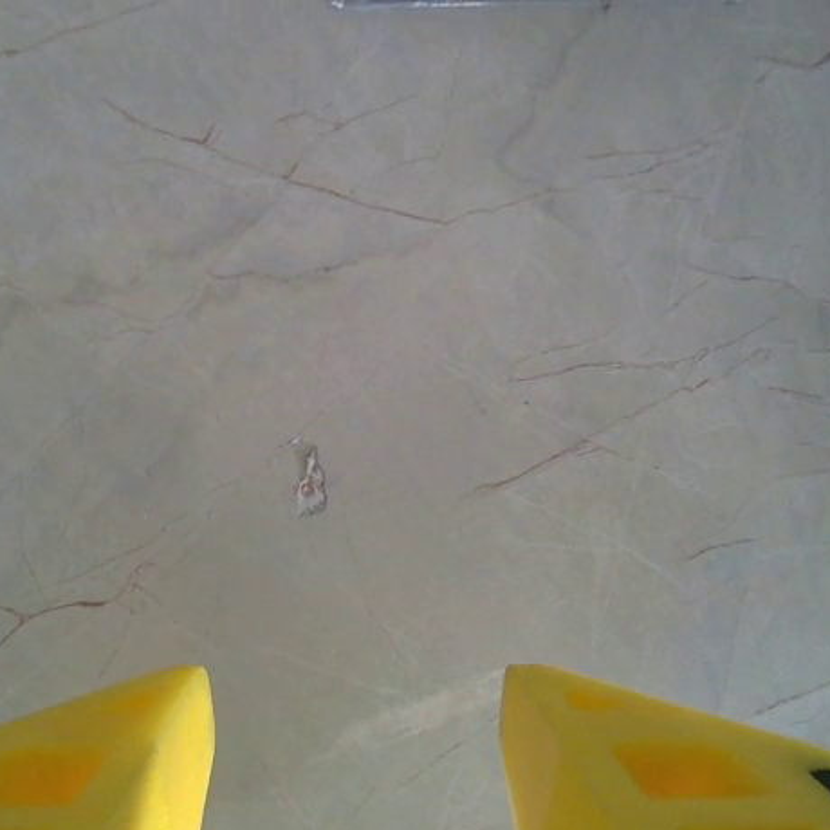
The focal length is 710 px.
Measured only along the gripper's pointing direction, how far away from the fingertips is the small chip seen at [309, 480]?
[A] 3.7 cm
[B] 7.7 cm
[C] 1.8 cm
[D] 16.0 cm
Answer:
A
